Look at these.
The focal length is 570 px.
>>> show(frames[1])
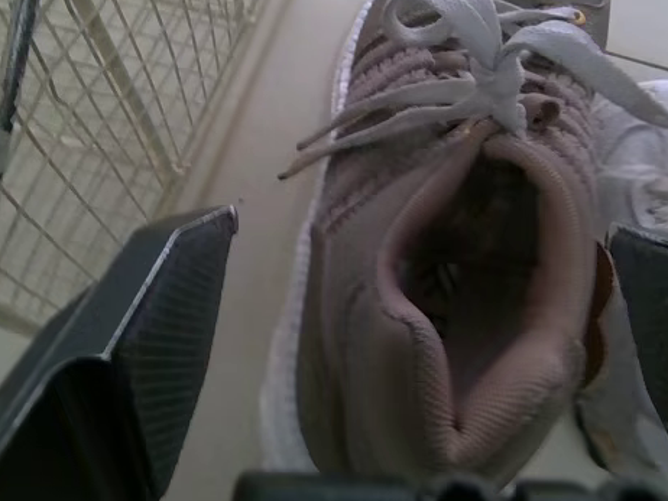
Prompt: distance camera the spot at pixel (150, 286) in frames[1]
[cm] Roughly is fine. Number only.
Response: 7

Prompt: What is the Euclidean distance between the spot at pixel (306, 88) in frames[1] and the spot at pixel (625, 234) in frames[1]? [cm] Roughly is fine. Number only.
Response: 18

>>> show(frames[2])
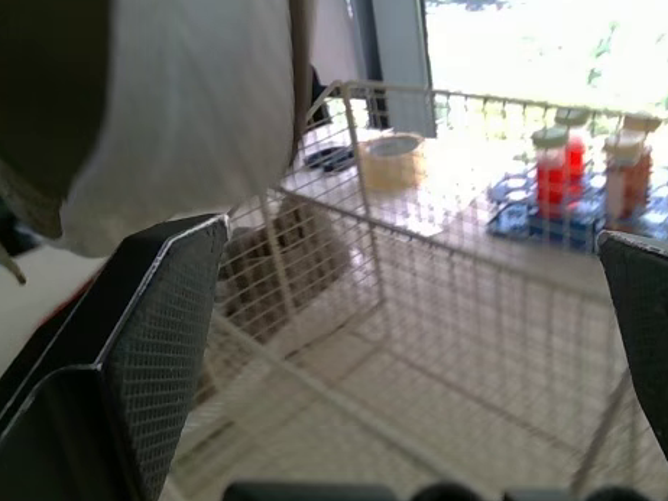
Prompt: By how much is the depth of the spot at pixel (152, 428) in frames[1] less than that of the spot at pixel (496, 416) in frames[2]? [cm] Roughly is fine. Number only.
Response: 31

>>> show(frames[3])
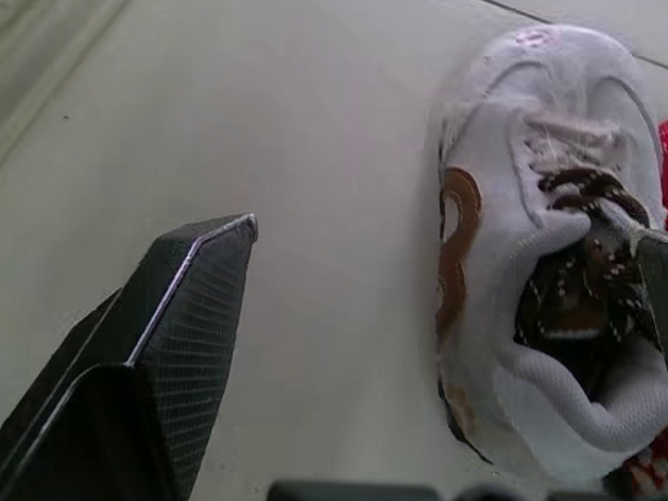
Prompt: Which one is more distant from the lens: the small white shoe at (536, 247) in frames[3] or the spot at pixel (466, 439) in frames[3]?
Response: spot at pixel (466, 439) in frames[3]

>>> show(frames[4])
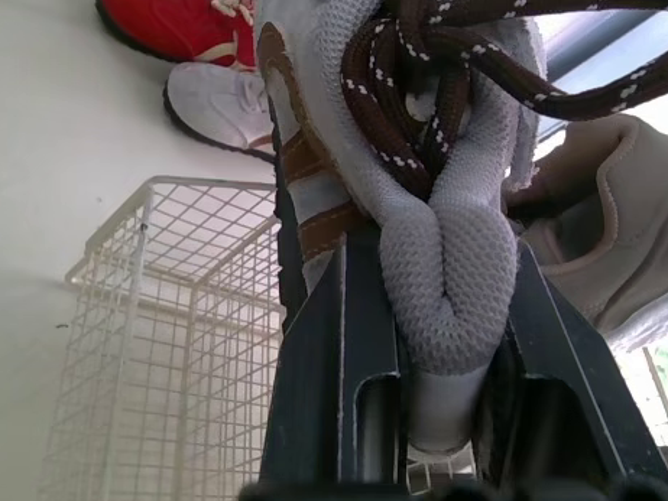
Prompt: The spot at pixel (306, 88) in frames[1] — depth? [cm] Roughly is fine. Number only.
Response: 25

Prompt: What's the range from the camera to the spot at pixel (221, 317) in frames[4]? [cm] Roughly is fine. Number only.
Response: 39

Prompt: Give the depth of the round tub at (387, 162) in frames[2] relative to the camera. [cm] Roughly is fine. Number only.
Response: 71

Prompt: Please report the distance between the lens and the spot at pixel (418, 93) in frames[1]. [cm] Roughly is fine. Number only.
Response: 13

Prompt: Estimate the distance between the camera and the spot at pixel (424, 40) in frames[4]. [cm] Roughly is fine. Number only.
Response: 7

